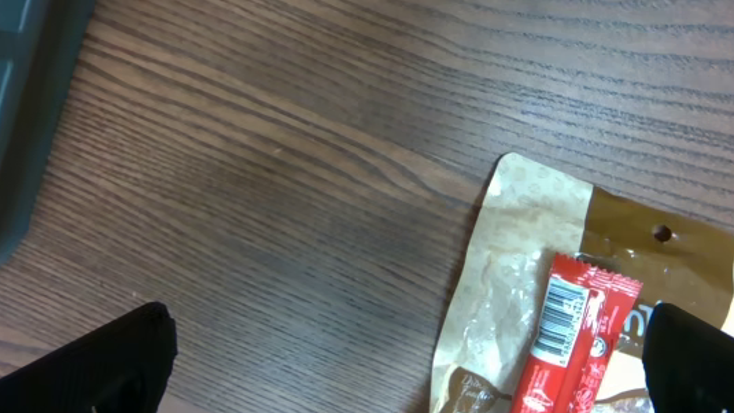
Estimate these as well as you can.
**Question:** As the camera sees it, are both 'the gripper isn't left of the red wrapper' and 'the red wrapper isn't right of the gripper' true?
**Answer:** no

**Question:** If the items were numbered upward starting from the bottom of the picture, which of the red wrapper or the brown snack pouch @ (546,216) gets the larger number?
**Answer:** the brown snack pouch

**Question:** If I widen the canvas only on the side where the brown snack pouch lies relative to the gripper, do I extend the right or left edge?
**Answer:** right

